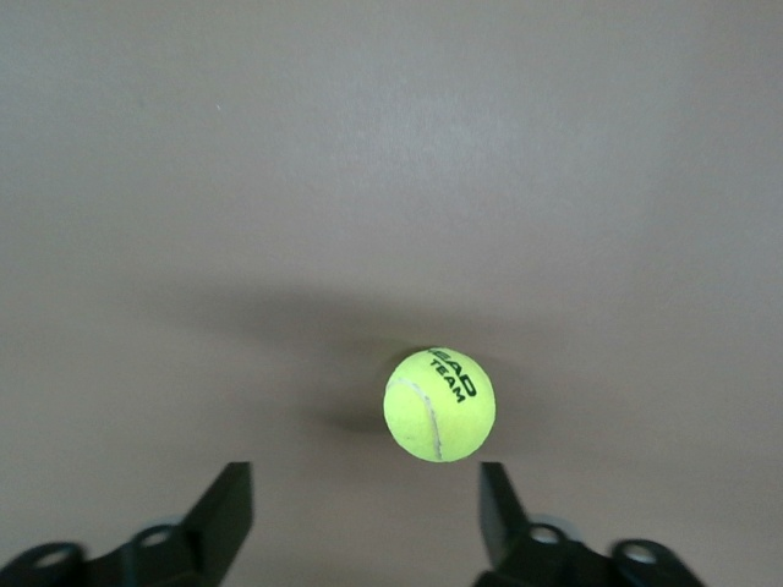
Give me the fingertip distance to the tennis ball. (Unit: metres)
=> 0.100 m.
